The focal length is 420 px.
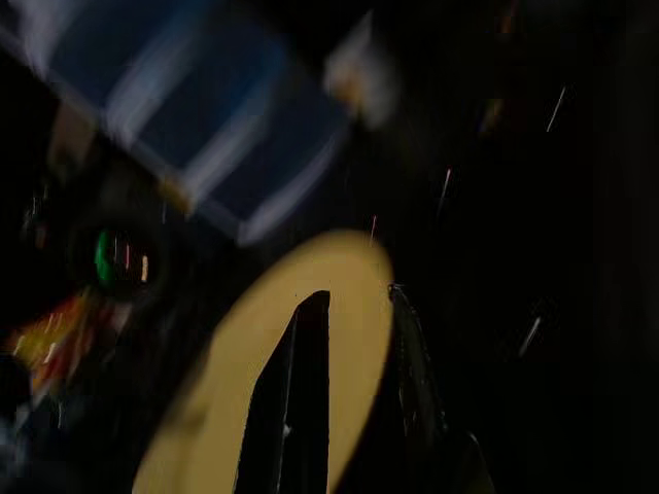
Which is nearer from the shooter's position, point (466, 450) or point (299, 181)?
point (466, 450)

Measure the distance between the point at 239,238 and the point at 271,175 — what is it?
0.10 meters

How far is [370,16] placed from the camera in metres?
0.51

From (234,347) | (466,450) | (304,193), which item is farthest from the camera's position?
(304,193)

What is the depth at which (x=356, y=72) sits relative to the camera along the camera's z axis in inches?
19.88

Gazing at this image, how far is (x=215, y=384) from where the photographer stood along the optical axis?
0.30 metres

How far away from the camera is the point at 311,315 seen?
0.10m

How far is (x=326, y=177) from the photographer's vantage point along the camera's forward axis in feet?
1.54

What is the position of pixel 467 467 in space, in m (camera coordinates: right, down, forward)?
(0.021, 0.034, 0.061)

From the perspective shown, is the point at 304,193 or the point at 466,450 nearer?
the point at 466,450

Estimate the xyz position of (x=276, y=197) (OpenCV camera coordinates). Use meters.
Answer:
(-0.066, -0.054, 0.537)

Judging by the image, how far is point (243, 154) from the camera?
516 mm

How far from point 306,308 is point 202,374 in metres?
0.25

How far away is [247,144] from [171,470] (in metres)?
0.36

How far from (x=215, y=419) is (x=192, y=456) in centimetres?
2.5

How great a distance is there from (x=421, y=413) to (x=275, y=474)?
0.086 feet

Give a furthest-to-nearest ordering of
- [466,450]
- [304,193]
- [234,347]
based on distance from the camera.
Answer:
[304,193]
[234,347]
[466,450]

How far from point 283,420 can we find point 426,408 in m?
0.02

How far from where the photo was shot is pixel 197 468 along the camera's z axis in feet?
0.83

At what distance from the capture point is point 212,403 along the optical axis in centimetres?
28.6

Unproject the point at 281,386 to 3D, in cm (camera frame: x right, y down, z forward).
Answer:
(-0.8, 2.7, 7.5)

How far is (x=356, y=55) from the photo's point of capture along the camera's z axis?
0.51 meters
